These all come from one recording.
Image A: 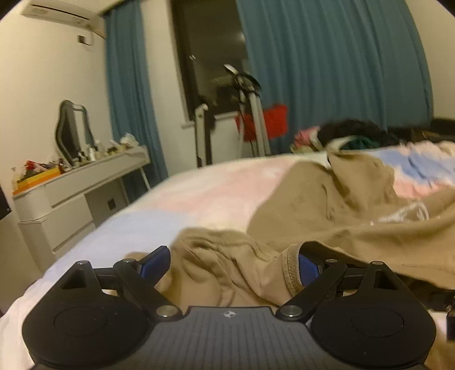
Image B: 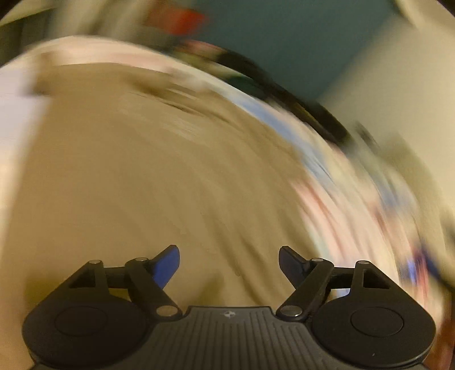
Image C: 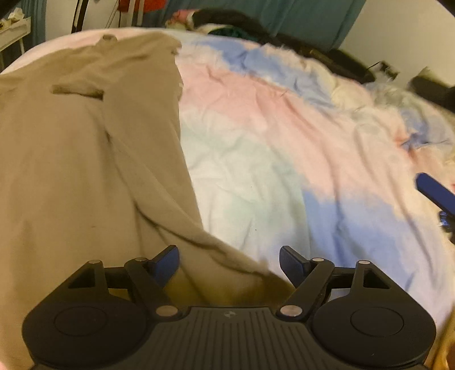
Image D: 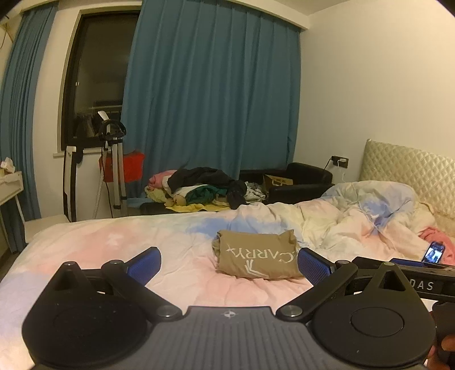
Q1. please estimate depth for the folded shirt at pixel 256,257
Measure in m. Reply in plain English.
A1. The depth at the folded shirt at pixel 256,257 is 0.65 metres.

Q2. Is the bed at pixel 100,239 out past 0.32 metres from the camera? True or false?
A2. True

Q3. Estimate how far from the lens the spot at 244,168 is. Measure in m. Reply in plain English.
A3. The z-distance from the camera to the spot at 244,168 is 2.16 metres.

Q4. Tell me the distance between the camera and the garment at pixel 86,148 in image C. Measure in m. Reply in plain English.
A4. Seen from the camera, the garment at pixel 86,148 in image C lies at a depth of 0.20 metres.

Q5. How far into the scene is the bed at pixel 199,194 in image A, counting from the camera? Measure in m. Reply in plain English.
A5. The bed at pixel 199,194 in image A sits 0.49 metres from the camera.

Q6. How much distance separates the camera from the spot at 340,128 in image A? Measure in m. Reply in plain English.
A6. The distance between the camera and the spot at 340,128 in image A comes out to 1.14 metres.

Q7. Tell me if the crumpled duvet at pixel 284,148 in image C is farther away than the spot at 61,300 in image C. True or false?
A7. True

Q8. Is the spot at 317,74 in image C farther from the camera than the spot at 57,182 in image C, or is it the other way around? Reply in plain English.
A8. Depth comparison of the spot at 317,74 in image C and the spot at 57,182 in image C: the farther is the spot at 317,74 in image C.

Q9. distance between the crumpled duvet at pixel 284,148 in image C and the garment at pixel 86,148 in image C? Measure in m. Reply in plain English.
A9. The vector from the crumpled duvet at pixel 284,148 in image C to the garment at pixel 86,148 in image C has a length of 0.28 metres.

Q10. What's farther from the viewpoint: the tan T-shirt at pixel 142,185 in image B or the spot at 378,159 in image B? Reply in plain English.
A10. Comparing how far the tan T-shirt at pixel 142,185 in image B and the spot at 378,159 in image B are from the camera, the farther is the spot at 378,159 in image B.

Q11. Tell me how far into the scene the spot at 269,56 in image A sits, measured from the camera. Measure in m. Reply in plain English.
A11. Seen from the camera, the spot at 269,56 in image A lies at a depth of 1.37 metres.

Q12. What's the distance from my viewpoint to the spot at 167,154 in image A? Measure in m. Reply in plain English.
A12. Along the camera's viewing axis, the spot at 167,154 in image A is 1.91 metres out.

